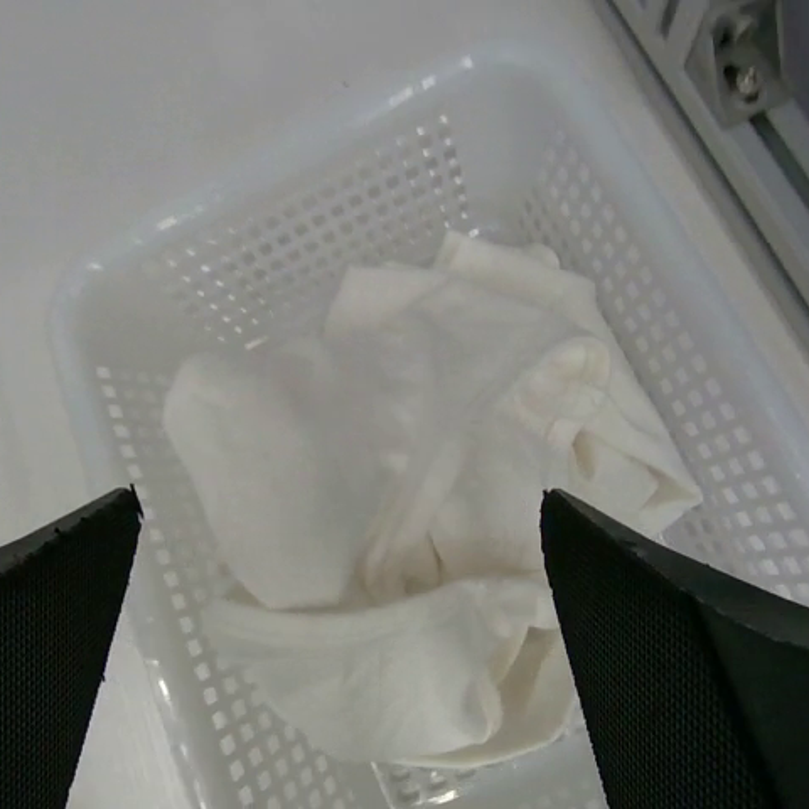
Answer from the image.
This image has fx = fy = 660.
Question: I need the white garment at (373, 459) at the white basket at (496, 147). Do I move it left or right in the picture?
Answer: right

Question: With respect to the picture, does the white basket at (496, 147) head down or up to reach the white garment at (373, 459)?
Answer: down

